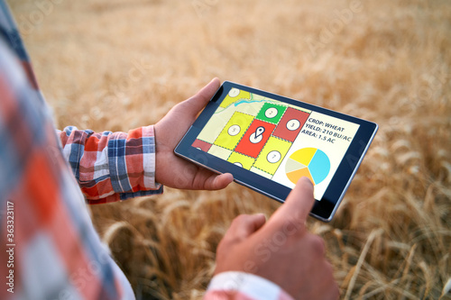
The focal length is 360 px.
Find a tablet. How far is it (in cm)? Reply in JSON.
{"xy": [278, 144], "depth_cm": 39.2}
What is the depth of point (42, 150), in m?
0.195
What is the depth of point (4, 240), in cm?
18.8
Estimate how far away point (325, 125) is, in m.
0.382
